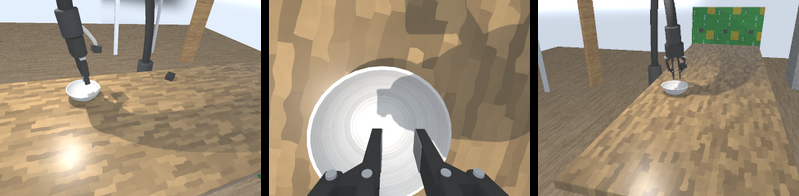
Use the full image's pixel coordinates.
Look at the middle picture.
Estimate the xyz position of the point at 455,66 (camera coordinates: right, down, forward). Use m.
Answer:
(0.067, -0.038, 0.188)

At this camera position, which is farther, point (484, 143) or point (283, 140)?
point (484, 143)

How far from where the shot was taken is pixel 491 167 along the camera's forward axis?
0.219 metres

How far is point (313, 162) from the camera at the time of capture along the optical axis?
0.137m

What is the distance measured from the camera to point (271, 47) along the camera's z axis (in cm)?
15.3

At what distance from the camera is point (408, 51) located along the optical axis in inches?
6.93

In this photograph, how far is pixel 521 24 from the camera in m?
0.193

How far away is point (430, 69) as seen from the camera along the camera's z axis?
0.184 metres

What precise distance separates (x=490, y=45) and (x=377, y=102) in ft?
0.499

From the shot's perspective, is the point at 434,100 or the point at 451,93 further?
the point at 451,93

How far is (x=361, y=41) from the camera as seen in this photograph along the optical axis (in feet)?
0.545

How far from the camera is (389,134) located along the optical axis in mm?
184

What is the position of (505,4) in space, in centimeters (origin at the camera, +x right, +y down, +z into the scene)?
(12.6, -11.1, 18.6)

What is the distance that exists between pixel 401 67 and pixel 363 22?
6.3 centimetres

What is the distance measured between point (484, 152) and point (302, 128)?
22.7 cm

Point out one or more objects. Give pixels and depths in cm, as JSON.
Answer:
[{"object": "bowl", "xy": [377, 108], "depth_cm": 17.7}]

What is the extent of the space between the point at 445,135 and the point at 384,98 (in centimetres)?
7.4
